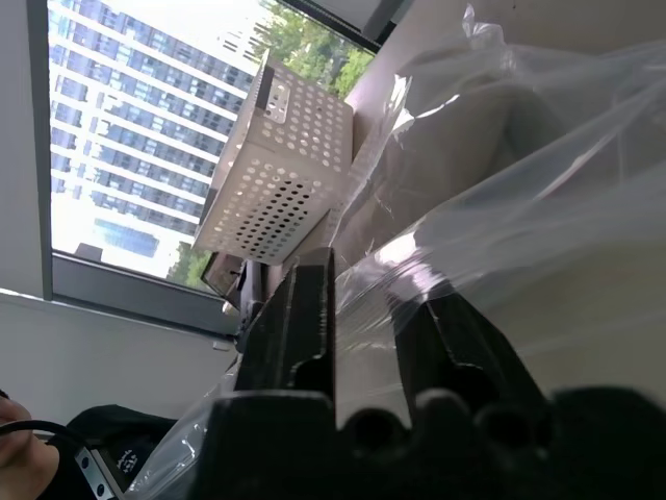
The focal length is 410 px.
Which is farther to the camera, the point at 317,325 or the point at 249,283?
the point at 249,283

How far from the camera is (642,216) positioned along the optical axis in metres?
0.155

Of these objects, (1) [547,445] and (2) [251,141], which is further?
(2) [251,141]

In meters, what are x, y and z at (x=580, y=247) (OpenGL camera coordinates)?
(0.110, 0.001, -0.180)

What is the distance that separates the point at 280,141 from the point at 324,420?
405 mm

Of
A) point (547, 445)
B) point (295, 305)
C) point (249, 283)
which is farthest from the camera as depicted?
point (249, 283)

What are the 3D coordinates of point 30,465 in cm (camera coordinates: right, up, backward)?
(-56.2, -40.3, -77.0)

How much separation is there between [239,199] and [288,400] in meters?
0.445

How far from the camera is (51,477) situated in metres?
0.802

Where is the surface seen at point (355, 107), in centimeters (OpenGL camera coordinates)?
(3.5, 18.8, -54.4)

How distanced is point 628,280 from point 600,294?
11mm

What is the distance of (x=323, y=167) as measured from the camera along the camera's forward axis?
457mm

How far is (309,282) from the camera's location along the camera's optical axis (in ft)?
0.271

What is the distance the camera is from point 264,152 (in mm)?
424

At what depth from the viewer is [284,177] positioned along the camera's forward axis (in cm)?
45.7

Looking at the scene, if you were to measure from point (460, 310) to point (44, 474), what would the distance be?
3.304 ft

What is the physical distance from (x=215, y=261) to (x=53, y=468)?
51.5 cm

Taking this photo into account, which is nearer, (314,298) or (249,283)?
(314,298)

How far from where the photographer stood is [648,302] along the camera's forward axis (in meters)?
0.143

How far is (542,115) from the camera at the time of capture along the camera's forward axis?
0.680 feet

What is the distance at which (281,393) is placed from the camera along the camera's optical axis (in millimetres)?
68

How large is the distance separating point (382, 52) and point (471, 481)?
54.6 centimetres

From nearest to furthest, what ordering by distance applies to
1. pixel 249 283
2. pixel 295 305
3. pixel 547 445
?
pixel 547 445 < pixel 295 305 < pixel 249 283
